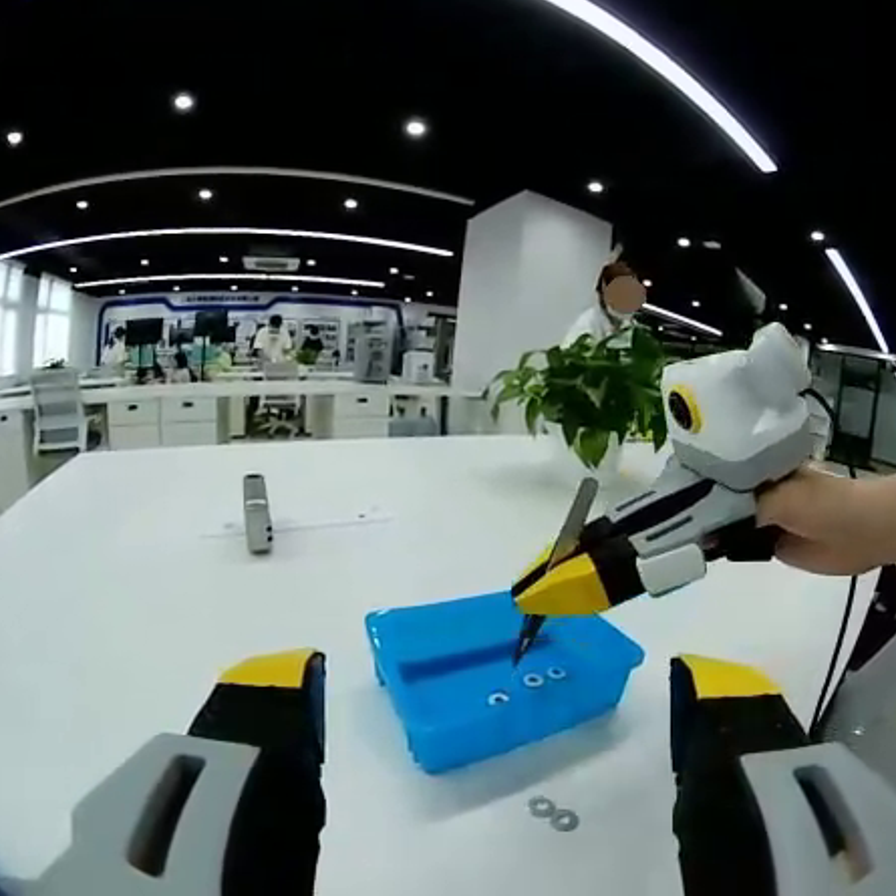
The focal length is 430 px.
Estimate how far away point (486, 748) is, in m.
0.210
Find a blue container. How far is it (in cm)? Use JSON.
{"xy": [464, 719], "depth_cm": 19.6}
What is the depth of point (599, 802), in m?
0.182
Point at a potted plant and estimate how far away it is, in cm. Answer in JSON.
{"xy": [592, 387], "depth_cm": 72.0}
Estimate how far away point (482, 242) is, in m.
3.364
